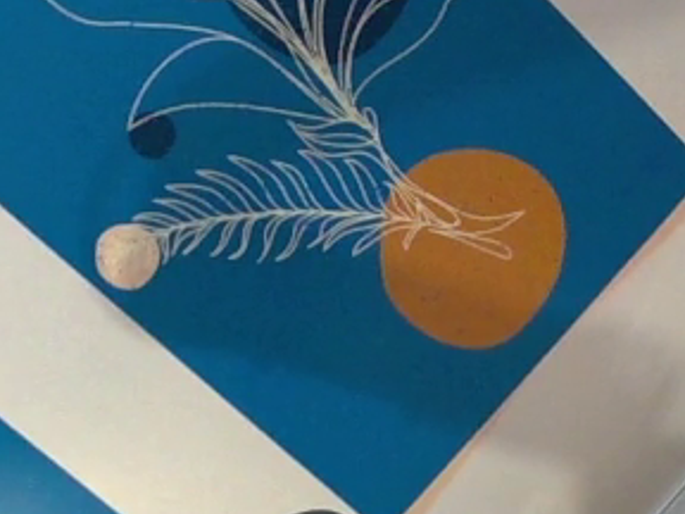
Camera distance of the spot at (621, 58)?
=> 30.6 in.
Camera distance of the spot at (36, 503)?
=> 28.4 in.
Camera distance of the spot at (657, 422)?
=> 31.3 in.
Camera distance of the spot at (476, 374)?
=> 30.2 in.
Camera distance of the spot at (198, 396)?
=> 29.0 in.
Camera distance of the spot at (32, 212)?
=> 28.1 in.
